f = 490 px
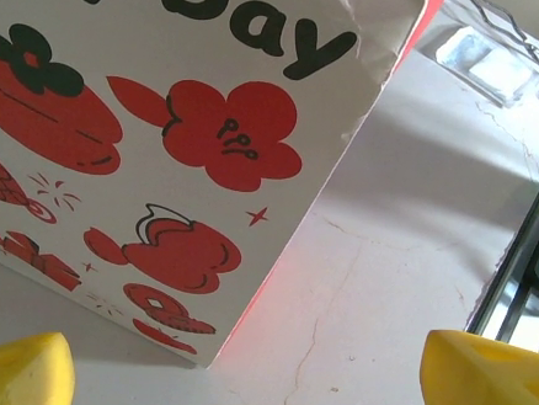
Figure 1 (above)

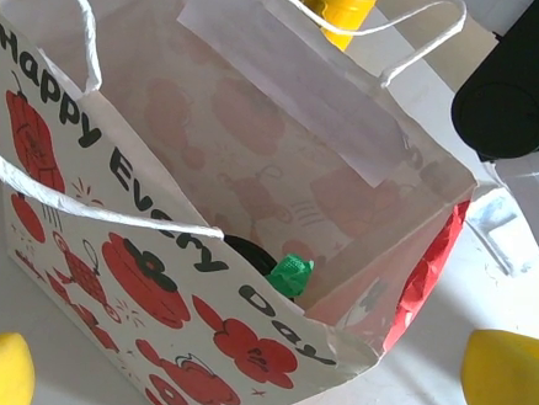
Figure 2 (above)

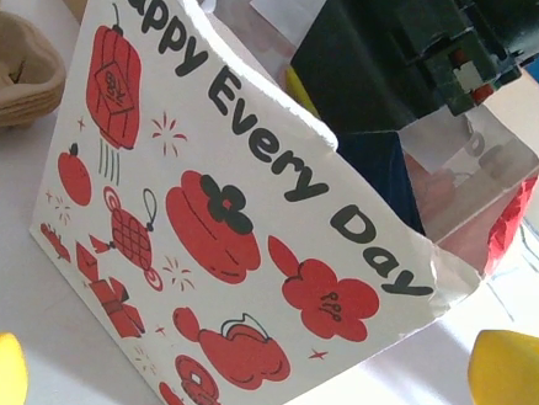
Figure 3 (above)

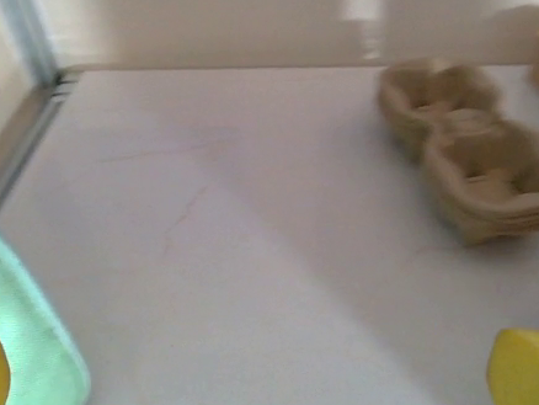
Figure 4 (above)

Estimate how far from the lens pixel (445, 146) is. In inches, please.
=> 16.5
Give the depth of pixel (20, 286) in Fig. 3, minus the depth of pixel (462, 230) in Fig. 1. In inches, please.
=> -2.5
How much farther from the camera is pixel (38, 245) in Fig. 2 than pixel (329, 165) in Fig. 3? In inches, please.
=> 5.4
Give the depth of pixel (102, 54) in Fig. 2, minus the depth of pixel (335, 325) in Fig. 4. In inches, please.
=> -4.2
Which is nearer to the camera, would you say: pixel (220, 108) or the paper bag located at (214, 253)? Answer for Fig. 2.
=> paper bag located at (214, 253)
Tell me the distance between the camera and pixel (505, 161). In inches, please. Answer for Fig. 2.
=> 13.9
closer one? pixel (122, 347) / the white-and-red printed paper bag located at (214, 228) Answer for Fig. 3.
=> white-and-red printed paper bag located at (214, 228)
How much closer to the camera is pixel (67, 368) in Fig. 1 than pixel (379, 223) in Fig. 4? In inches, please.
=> 13.9
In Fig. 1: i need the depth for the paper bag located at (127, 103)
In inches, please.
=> 5.0
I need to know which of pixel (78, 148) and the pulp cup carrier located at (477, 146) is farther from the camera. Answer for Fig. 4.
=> pixel (78, 148)
